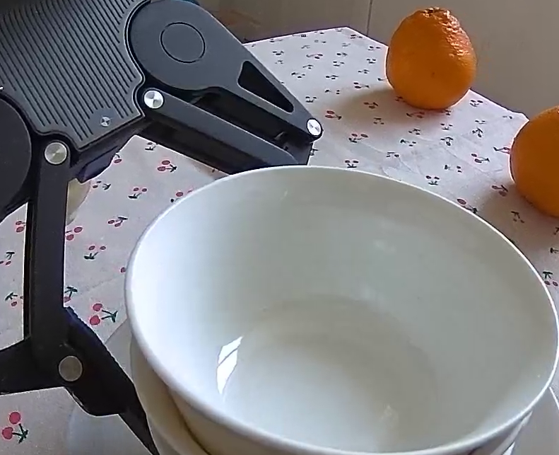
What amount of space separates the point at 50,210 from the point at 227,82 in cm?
8.1

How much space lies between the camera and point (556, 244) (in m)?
0.326

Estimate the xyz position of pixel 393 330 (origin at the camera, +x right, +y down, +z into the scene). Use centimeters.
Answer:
(3.3, 3.0, 14.9)

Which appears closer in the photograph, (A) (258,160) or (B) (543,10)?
(A) (258,160)

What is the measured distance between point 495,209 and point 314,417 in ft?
0.891

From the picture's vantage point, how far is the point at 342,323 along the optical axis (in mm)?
153

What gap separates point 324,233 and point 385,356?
4.1 cm

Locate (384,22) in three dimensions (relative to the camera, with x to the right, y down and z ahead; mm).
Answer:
(265, -569, 1344)

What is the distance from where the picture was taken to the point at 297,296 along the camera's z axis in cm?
15.6

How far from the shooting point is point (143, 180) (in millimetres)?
368

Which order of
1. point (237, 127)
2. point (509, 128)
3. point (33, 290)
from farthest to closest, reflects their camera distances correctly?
point (509, 128)
point (237, 127)
point (33, 290)

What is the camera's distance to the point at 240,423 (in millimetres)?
83

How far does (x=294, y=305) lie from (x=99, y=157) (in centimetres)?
7.9

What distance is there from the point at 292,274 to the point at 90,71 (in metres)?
0.095

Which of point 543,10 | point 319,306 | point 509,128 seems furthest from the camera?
point 543,10

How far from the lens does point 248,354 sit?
143 mm

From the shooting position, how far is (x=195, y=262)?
139mm

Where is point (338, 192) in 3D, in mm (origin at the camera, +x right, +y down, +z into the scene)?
(17, -11, 157)

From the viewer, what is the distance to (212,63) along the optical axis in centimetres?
19.0

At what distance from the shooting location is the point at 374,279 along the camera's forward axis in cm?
15.5

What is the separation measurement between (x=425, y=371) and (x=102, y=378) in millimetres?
92

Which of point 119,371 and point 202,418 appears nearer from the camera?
point 202,418

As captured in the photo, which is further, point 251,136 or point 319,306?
point 251,136
